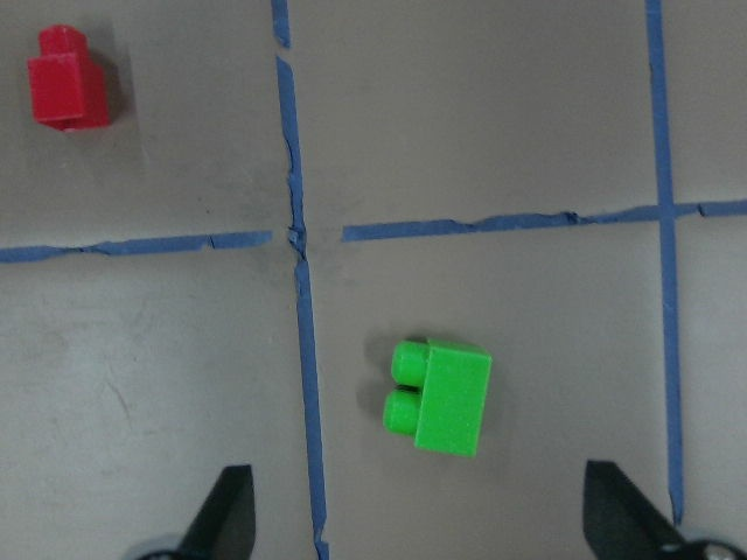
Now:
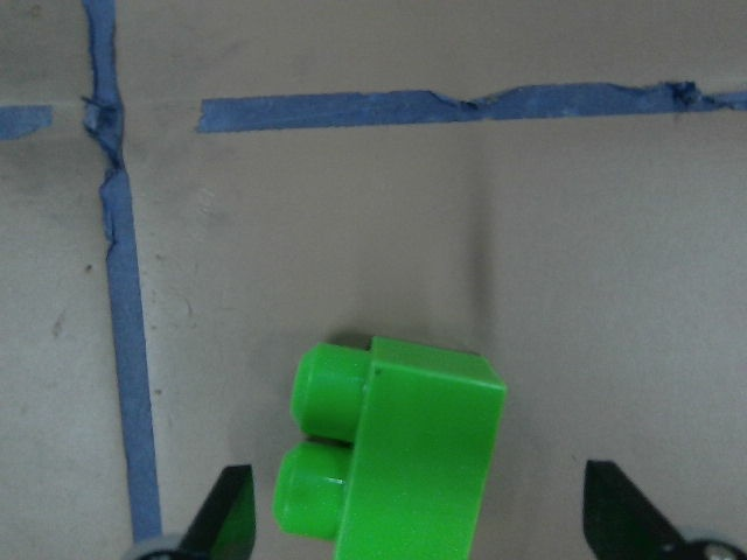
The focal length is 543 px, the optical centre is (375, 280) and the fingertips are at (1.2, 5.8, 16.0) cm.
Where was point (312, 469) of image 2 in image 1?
[402, 400]
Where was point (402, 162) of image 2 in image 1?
[439, 253]
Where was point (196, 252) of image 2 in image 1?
[340, 298]
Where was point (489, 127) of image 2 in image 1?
[479, 236]
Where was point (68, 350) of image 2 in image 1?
[277, 349]
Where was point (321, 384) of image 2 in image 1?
[406, 359]
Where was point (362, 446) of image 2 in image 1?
[427, 387]
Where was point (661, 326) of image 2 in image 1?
[570, 330]
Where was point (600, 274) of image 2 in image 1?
[537, 306]
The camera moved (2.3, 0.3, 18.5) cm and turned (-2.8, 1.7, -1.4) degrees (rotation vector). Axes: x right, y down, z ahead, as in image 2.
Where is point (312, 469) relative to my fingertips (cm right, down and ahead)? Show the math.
Match in image 1: (402, 400)
Lens distortion: small
Without the rotation = (402, 400) rotated by (2.8, -1.7, 1.4) degrees = (383, 373)
Parallax in y = 373 - 469 = -96 px
Pixels from centre = 373 - 280 = 93 px
Depth = (focal length × move down - pixels from centre × move ahead) / parallax = (543 × 0.3 - 93 × 18.5) / (-96) = (162.9 - 1720.5) / (-96) = -1557.6 / (-96) = 16.2 cm
Right of the camera = (x - centre x) × depth / focal length = (312 - 375) × 16.2 / 543 = -1.9 cm
Down from the camera = (y - centre y) × depth / focal length = (469 - 280) × 16.2 / 543 = 5.6 cm
From the fingertips = (right, down, depth) - fingertips = (-1.9, 5.6, 16.2) - (1.2, 5.8, 16.0) = (-3.1, -0.2, 0.2) cm
If I closed now, would that point be between the fingertips? maybe
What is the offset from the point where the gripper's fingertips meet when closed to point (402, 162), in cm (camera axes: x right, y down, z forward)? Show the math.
Match in image 1: (439, 253)
Lens distortion: small
Without the rotation = (439, 253) rotated by (2.8, -1.7, 1.4) degrees = (424, 228)
Parallax in y = 228 - 162 = 66 px
Pixels from centre = 228 - 280 = -52 px
Depth = (focal length × move down - pixels from centre × move ahead) / parallax = (543 × 0.3 - (-52) × 18.5) / 66 = (162.9 - (-962)) / 66 = 1124.9 / 66 = 17.0 cm
Right of the camera = (x - centre x) × depth / focal length = (402 - 375) × 17.0 / 543 = 0.8 cm
Down from the camera = (y - centre y) × depth / focal length = (162 - 280) × 17.0 / 543 = -3.7 cm
From the fingertips = (right, down, depth) - fingertips = (0.8, -3.7, 17.0) - (1.2, 5.8, 16.0) = (-0.4, -9.5, 1.0) cm
If I closed now, would that point be between the fingertips? no
